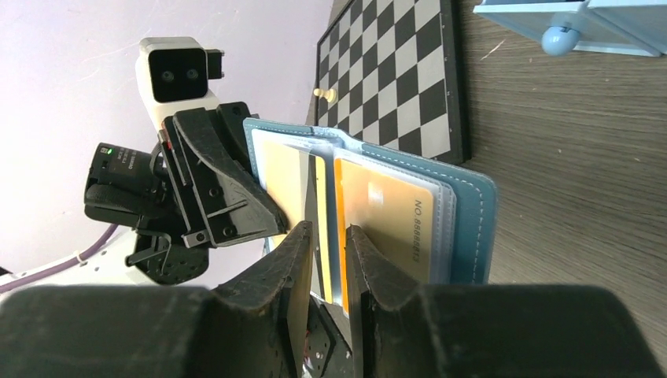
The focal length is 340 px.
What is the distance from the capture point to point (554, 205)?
0.763ft

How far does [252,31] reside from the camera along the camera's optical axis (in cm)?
66.4

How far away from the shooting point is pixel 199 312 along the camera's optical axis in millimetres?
36

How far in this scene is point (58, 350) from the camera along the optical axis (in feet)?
0.098

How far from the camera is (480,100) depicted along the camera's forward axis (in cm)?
29.9

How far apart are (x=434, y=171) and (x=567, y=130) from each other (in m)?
0.177

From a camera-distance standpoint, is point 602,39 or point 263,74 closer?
point 602,39

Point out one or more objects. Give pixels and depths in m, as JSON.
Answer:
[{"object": "tan credit card", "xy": [322, 205], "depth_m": 0.162}]

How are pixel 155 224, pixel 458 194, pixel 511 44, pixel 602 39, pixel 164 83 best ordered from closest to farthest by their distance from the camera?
pixel 458 194 → pixel 602 39 → pixel 164 83 → pixel 511 44 → pixel 155 224

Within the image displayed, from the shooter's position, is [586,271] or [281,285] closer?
[281,285]

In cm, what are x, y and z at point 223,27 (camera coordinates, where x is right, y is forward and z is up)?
(-21.3, 64.5, 31.1)

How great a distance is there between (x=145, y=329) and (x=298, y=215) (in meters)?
0.148

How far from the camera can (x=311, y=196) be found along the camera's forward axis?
0.545 feet

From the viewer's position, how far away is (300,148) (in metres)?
0.164

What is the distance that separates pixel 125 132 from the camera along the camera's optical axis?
2.094ft

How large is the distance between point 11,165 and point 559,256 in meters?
0.809

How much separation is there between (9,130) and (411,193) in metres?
0.746

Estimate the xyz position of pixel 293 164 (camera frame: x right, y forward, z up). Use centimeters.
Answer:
(-2.1, 17.0, 1.3)
